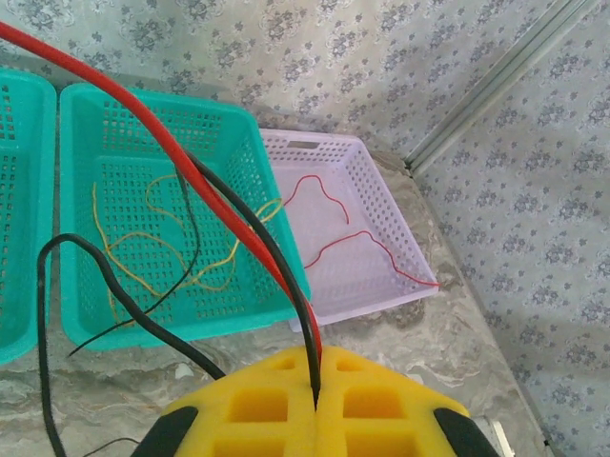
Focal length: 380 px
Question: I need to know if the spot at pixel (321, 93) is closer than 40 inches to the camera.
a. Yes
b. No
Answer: a. Yes

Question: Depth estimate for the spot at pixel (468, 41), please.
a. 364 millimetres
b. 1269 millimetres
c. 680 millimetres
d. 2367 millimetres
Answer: c. 680 millimetres

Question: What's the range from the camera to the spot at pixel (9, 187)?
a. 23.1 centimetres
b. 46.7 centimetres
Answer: b. 46.7 centimetres

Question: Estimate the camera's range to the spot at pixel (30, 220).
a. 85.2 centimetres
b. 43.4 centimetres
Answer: b. 43.4 centimetres

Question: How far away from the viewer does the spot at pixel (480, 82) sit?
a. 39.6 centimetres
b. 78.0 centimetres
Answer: b. 78.0 centimetres

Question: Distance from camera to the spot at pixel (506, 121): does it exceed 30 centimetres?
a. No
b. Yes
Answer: b. Yes

